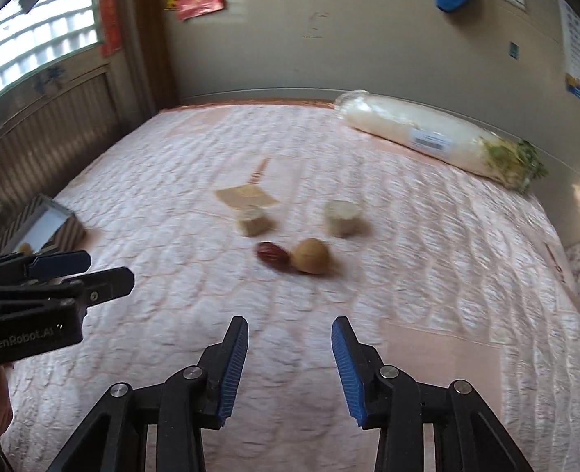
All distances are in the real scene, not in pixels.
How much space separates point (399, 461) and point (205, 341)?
0.478 ft

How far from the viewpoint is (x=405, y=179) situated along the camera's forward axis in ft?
0.916

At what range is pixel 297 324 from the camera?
0.530 ft

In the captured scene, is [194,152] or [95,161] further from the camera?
[95,161]

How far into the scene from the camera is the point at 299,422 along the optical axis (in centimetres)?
11.5

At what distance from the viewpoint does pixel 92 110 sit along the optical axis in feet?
1.532

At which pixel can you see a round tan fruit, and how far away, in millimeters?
(311, 255), 180 millimeters

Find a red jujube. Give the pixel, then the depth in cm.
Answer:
(272,255), 18.7 cm

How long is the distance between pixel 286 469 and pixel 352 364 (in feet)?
0.284

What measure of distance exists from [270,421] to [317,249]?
0.119 metres

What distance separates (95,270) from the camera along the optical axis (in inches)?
7.92

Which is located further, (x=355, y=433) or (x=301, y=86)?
(x=301, y=86)

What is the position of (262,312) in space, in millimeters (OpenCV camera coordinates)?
(-19, 53, 169)

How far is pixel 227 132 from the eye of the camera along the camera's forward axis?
399 mm

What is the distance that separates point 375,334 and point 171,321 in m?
0.146

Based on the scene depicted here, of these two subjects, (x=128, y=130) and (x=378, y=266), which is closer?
(x=378, y=266)

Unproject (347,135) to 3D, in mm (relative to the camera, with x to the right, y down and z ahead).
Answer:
(90, -158, 366)

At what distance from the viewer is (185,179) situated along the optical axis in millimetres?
300

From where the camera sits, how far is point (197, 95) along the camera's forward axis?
0.726 metres

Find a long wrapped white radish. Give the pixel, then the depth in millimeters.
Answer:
[419, 137], 298 millimeters
